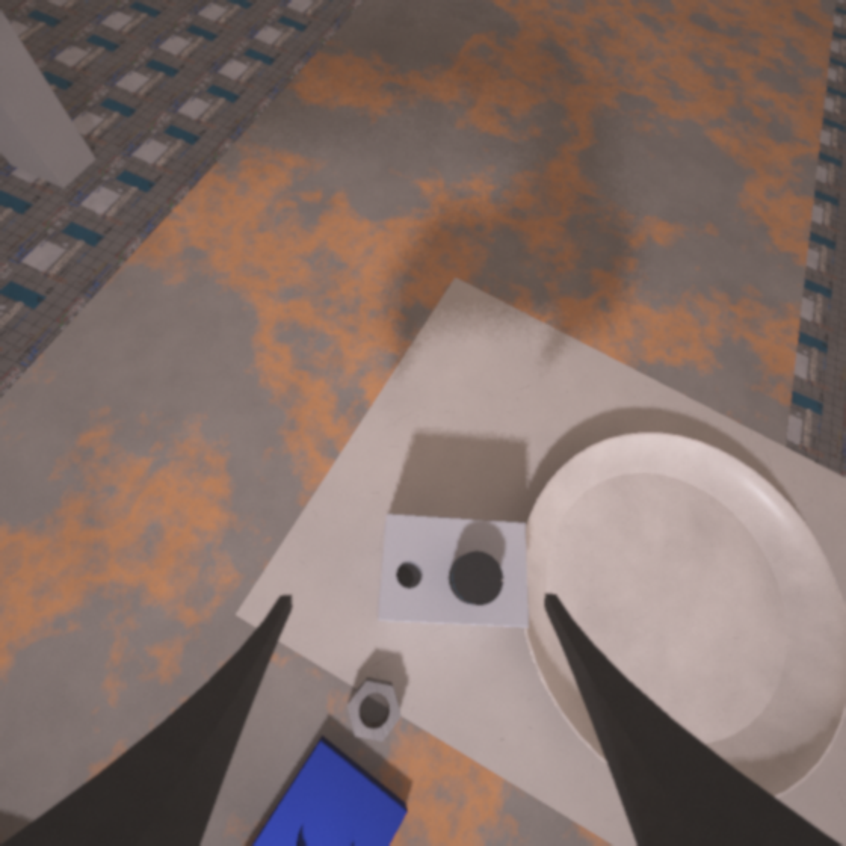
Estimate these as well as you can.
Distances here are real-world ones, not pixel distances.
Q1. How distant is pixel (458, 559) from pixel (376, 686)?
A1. around 9 cm

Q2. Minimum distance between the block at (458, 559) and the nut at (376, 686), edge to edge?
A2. around 3 cm

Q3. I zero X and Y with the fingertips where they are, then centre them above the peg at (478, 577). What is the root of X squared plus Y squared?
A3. around 4 cm

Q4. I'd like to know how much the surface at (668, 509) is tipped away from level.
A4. around 0 deg

